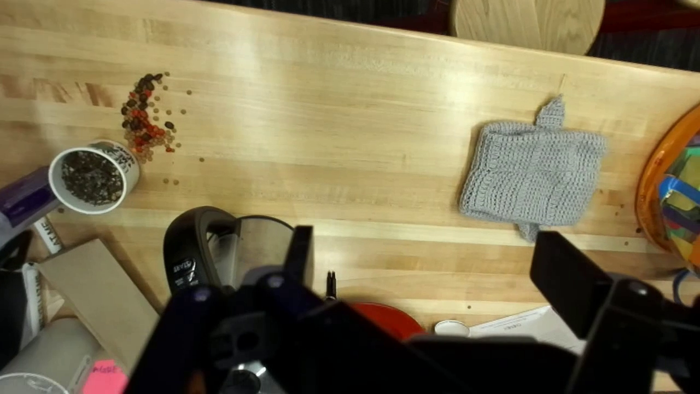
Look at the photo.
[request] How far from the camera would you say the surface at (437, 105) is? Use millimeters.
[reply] About 541 millimeters
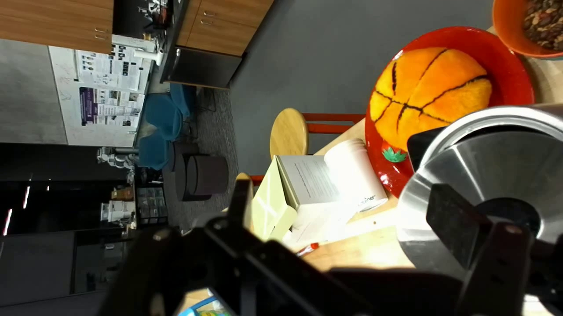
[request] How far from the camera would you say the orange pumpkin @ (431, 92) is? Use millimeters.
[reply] About 381 millimeters
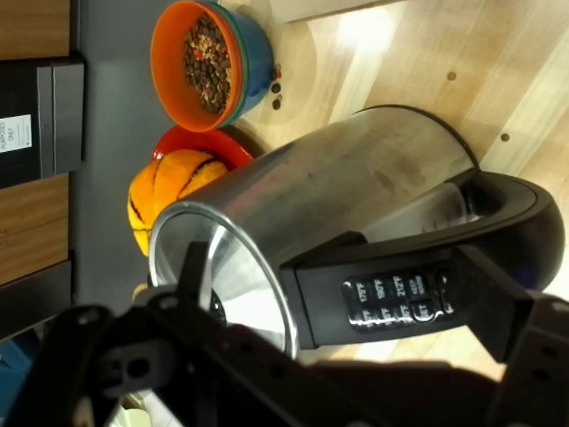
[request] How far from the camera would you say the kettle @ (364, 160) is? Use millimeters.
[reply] About 286 millimeters
